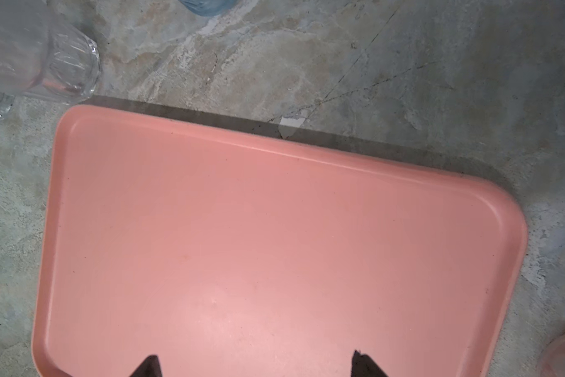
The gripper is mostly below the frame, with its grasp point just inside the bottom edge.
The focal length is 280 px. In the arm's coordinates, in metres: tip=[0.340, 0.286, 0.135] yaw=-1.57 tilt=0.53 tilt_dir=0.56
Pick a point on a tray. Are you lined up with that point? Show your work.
Tray: at (242, 255)
Where the gripper would land: (300, 278)
Gap right in the picture ~ -0.047 m
Gap up in the picture ~ 0.015 m
Picture right, in the arm's axes = (cos(yaw), sin(yaw)) = (cos(-1.57), sin(-1.57)) = (0.001, -1.000)
Picture up, in the arm's axes = (-sin(yaw), cos(yaw)) = (1.000, 0.001)
Move = gap right * picture right + gap up * picture up = -0.047 * (0.001, -1.000) + 0.015 * (1.000, 0.001) = (0.015, 0.047) m
Target = tip + move = (0.340, 0.286) + (0.015, 0.047) = (0.355, 0.333) m
Length of the move = sqrt(0.015**2 + 0.047**2) = 0.049 m
Lined up (within 0.02 m)? 0.049 >= 0.02, so no
